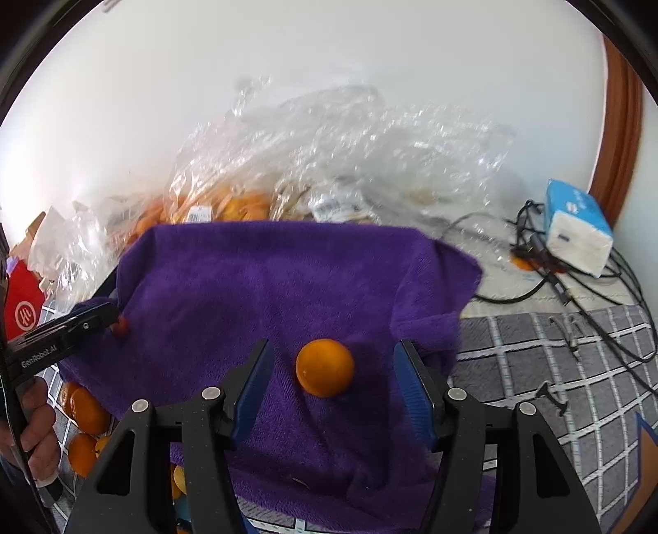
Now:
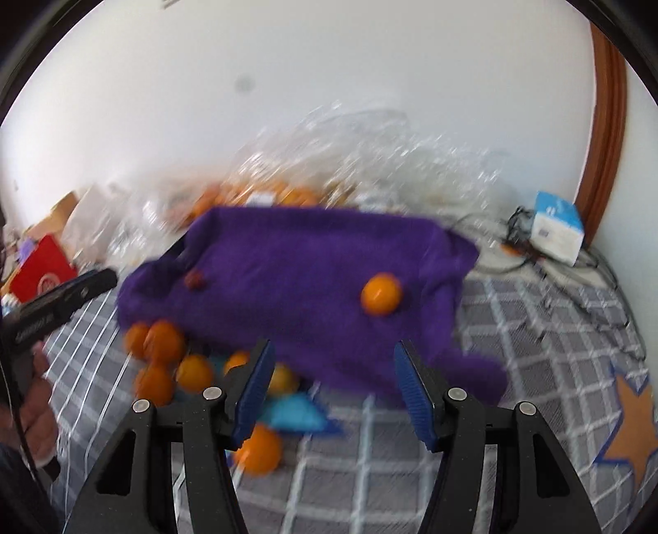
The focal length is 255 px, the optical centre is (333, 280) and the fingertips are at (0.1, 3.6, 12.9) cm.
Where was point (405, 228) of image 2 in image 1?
[374, 244]
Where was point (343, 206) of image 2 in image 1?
[292, 216]
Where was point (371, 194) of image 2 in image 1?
[329, 195]
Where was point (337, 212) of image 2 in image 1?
[284, 225]
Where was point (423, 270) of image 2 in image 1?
[398, 310]
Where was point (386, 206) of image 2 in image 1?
[350, 210]
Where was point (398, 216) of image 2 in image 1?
[366, 224]
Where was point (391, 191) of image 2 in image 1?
[357, 190]
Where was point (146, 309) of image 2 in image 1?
[73, 366]
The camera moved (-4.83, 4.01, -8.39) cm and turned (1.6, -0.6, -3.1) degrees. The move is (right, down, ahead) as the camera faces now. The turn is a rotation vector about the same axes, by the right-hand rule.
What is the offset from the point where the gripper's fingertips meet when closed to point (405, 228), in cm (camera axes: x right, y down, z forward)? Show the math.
Same point in image 1: (374, 244)
Lens distortion: too large to triangulate
Estimated depth ≈ 29.3 cm
Right of the camera ≈ 8.7 cm
Down from the camera ≈ -6.2 cm
Offset = (right, down, depth) − fingertips = (8.7, -6.2, 29.3) − (0.1, 3.6, 12.9) = (8.6, -9.8, 16.4) cm
If I closed now, would that point be between the fingertips? no
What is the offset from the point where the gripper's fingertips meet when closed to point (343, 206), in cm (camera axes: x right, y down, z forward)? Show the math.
Same point in image 1: (292, 216)
Lens distortion: small
Without the rotation = (292, 216) rotated by (-1.6, 0.6, 3.1) degrees = (298, 222)
Parallax in x = 298 − 343 = -45 px
Pixels from centre = 298 − 333 = -35 px
Depth = (focal length × move right − pixels from centre × move ahead) / parallax = (255 × (-4.83) − (-35) × (-8.39)) / (-45) = (-1231.65 − 293.65) / (-45) = -1525.3 / (-45) = 33.9 cm
Right of the camera ≈ 1.3 cm
Down from the camera ≈ -10.0 cm
Offset = (right, down, depth) − fingertips = (1.3, -10.0, 33.9) − (0.1, 3.6, 12.9) = (1.2, -13.6, 21.0) cm
If I closed now, would that point be between the fingertips? no
